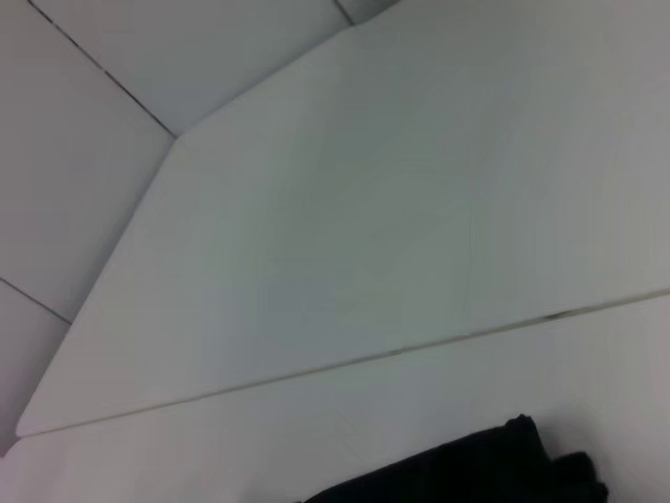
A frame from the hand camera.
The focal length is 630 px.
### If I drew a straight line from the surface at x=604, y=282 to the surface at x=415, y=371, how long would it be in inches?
approximately 5.0 inches

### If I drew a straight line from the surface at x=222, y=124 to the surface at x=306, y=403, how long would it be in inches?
approximately 25.4 inches

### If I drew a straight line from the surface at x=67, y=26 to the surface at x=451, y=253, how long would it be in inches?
approximately 31.6 inches

